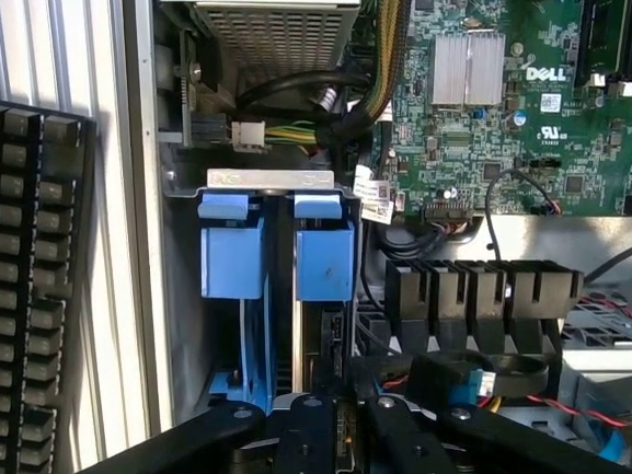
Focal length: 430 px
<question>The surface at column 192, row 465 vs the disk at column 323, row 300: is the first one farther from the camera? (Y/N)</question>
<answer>N</answer>
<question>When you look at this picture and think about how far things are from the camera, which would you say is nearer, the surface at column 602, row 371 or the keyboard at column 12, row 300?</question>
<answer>The surface at column 602, row 371</answer>
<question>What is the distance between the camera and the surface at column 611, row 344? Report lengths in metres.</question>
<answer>0.242 metres</answer>
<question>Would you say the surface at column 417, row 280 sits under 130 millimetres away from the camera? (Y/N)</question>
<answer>N</answer>
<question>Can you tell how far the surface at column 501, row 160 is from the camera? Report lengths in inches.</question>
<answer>11.5 inches</answer>
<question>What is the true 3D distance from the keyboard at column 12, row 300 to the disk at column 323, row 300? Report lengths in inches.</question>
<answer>9.4 inches</answer>
